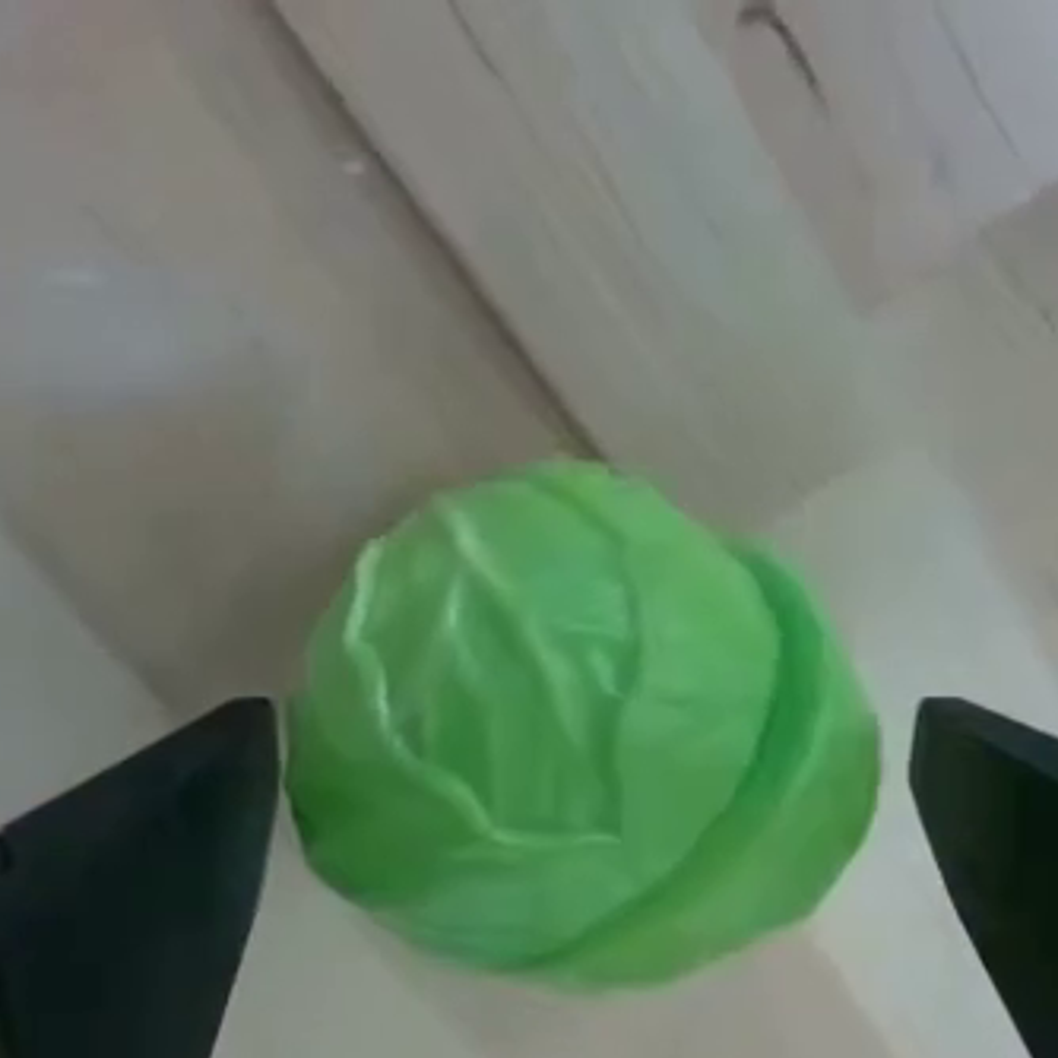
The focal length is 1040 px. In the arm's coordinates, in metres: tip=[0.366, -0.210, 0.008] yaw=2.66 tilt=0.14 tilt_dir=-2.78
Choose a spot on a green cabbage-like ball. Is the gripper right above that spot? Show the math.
Green cabbage-like ball: pixel (581, 726)
Going straight down, the gripper lands at: (628, 748)
Offset right in the picture: about -0.007 m
Offset up in the picture: about 0.011 m
Picture right, in the arm's axes = (cos(yaw), sin(yaw)) = (cos(2.66), sin(2.66)) = (-0.886, 0.463)
Picture up, in the arm's axes = (-sin(yaw), cos(yaw)) = (-0.463, -0.886)
Move = offset right * picture right + offset up * picture up = -0.007 * (-0.886, 0.463) + 0.011 * (-0.463, -0.886) = (0.001, -0.013) m
New position = tip + move = (0.366, -0.210) + (0.001, -0.013) = (0.367, -0.223) m
Distance to move = sqrt(0.001^2 + (-0.013)^2) = 0.013 m
Lined up (within 0.02 m)? 0.013 < 0.02, so yes
